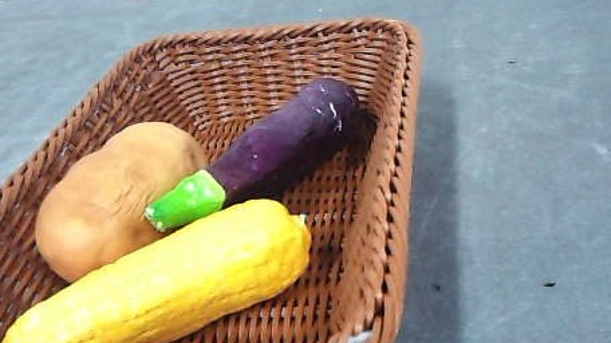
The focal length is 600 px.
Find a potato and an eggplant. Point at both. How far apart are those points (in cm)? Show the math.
Potato: pixel (91, 223), depth ≈ 25.7 cm
Eggplant: pixel (306, 130), depth ≈ 31.6 cm
Difference in the image plane ≈ 10.0 cm
Depth difference = 31.6 - 25.7 = 5.9 cm
Straight-line distance = sqrt(difference in the image plane^2 + depth difference^2) = sqrt(10.0^2 + 5.9^2) = 11.6 cm
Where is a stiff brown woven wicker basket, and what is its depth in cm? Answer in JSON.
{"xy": [204, 82], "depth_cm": 41.0}
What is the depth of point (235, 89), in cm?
41.1
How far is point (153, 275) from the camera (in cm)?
24.4
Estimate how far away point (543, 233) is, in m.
0.311
